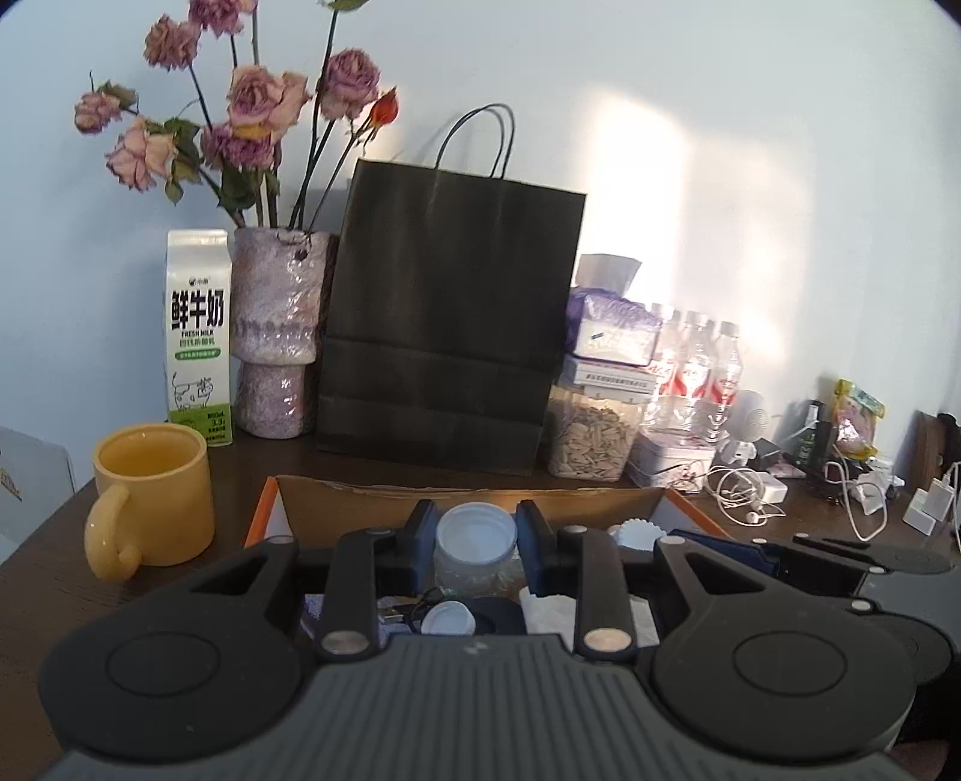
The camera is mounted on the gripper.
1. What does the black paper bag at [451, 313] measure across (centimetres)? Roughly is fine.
Just about 26cm.
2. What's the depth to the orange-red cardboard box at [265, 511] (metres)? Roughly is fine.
About 0.24m.
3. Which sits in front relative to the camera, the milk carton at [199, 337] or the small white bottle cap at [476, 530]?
Looks like the small white bottle cap.
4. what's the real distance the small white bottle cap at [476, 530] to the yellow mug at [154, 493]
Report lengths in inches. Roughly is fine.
Somewhere around 9in.
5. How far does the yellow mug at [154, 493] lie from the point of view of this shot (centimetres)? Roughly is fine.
Close to 24cm.
